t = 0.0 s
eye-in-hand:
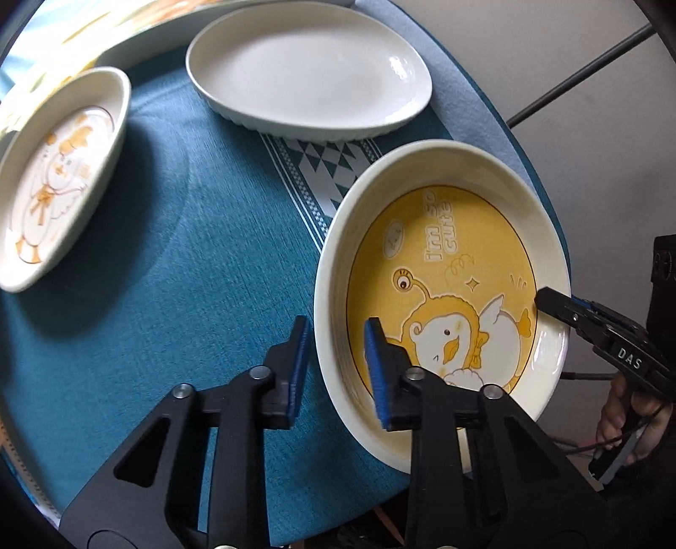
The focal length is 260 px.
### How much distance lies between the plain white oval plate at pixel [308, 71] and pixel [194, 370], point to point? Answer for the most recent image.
Roughly 19.2 centimetres

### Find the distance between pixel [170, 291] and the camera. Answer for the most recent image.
Roughly 10.1 centimetres

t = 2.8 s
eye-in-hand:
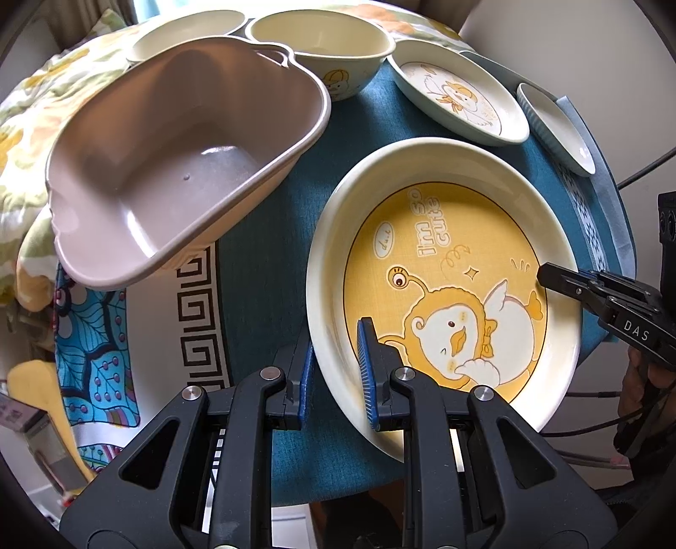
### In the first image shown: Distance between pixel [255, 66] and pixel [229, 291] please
Roughly 14.9 centimetres

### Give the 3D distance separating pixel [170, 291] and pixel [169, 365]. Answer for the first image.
Roughly 3.5 centimetres

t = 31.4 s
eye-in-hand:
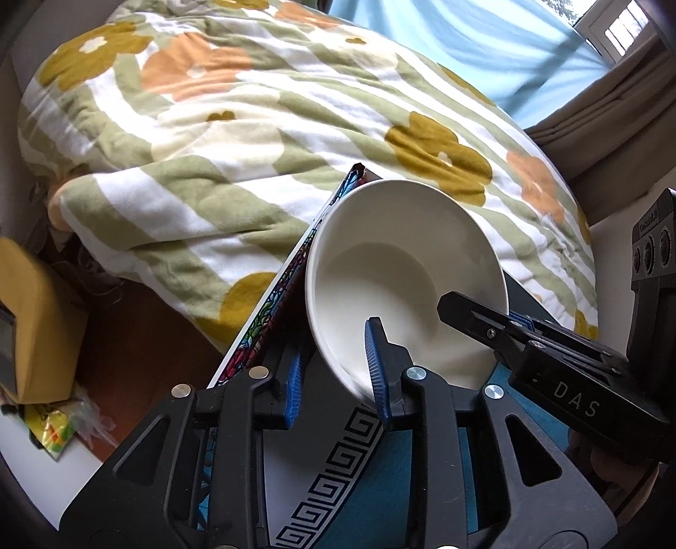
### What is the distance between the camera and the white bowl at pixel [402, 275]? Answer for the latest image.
Roughly 16.2 centimetres

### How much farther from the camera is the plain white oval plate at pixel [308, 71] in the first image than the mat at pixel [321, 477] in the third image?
3.7 centimetres

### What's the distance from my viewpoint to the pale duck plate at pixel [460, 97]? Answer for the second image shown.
Roughly 22.5 centimetres

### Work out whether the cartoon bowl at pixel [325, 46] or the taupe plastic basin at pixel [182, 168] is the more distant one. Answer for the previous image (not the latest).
The cartoon bowl

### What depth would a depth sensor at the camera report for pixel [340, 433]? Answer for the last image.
Roughly 12.4 centimetres

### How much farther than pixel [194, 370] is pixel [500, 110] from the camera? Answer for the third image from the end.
Roughly 34.2 centimetres

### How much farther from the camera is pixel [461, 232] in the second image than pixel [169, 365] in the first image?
6.3 centimetres

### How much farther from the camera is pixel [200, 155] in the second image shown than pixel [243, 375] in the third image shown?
7.2 centimetres

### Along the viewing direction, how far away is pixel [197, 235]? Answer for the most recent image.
Roughly 30.3 centimetres

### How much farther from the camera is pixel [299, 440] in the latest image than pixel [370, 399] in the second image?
4.2 centimetres

